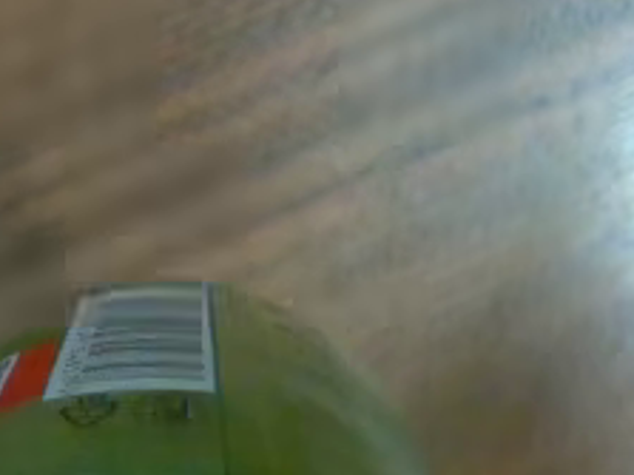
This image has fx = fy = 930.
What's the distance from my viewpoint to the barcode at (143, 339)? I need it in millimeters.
100 mm.

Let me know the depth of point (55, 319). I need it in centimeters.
16.1 cm.

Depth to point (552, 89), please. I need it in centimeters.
17.2 cm.

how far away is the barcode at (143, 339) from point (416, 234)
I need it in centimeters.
8.4 cm.

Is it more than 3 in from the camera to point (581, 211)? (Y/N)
Y.

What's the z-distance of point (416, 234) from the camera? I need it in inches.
6.8 in.

